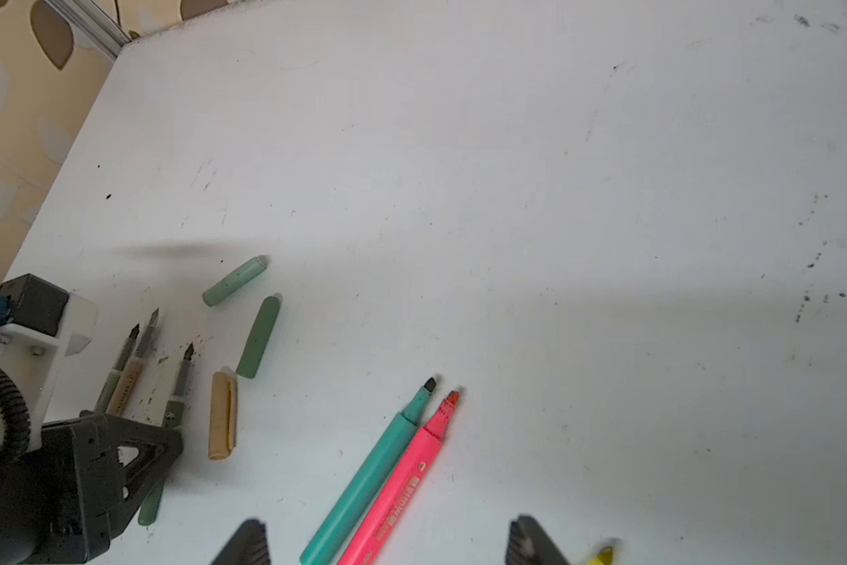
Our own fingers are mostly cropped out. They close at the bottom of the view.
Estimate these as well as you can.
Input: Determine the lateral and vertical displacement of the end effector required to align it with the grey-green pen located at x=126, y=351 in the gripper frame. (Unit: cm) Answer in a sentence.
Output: To center the grey-green pen located at x=126, y=351 on the tool axis, the gripper moves 23.1 cm to the left and 14.6 cm down.
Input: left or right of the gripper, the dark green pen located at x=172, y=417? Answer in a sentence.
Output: For alignment with the dark green pen located at x=172, y=417, the direction of travel is left.
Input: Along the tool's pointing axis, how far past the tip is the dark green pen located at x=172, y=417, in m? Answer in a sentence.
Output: The approach depth from the fingertips to the dark green pen located at x=172, y=417 is about 0.208 m.
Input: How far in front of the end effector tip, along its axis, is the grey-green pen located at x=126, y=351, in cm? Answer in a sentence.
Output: Along where the gripper points, the separation between its tips and the grey-green pen located at x=126, y=351 is 27.9 cm.
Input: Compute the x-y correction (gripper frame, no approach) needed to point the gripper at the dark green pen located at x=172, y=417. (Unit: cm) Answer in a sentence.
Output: To line the gripper up with the dark green pen located at x=172, y=417 in its own frame, it should move 16.2 cm to the left and 15.3 cm down.
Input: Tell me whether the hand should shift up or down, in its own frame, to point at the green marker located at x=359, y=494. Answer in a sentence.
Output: In the end effector's frame, pointing straight at the green marker located at x=359, y=494 requires the gripper to move down.
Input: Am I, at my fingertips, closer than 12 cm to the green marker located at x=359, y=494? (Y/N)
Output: N
